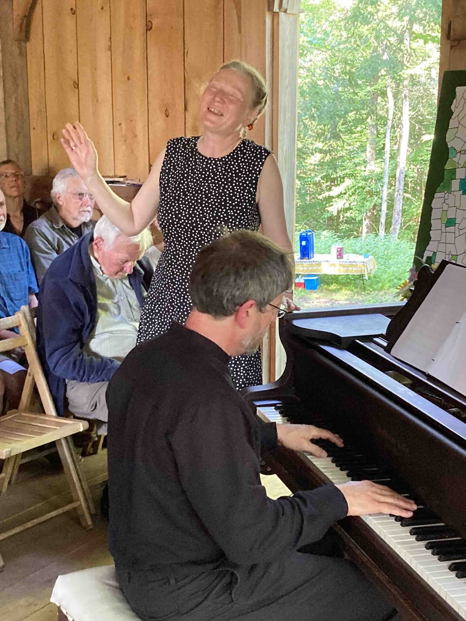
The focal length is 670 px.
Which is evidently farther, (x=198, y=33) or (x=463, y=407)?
(x=198, y=33)

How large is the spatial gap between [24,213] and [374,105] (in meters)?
5.54

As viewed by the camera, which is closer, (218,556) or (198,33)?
(218,556)

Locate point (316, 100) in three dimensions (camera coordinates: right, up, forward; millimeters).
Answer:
(1030, 2607, 8344)

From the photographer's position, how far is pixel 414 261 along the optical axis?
2562 millimetres

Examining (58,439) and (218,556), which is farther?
(58,439)

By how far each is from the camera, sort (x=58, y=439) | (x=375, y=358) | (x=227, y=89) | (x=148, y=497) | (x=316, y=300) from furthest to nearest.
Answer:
(x=316, y=300) → (x=58, y=439) → (x=227, y=89) → (x=375, y=358) → (x=148, y=497)

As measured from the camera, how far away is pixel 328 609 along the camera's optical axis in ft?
4.40

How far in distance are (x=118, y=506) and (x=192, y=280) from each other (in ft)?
1.55

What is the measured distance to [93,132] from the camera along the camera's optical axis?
12.6 ft

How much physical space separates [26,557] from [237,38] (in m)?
2.39

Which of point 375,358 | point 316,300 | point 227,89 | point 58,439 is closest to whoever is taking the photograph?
point 375,358

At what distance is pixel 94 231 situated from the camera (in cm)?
270

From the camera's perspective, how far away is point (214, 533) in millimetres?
1191

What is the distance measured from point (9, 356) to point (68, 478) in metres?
0.77

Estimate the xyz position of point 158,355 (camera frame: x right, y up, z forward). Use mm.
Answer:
(-141, -86, 1277)

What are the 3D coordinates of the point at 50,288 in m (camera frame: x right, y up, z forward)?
(-0.71, 0.09, 2.62)

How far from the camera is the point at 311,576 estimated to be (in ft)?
4.45

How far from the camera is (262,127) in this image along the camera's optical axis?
3.10 metres

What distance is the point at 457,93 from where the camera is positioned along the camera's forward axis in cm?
236

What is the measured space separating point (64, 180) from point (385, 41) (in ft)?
18.9

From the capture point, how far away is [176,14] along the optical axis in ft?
10.9

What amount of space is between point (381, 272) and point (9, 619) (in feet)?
21.3
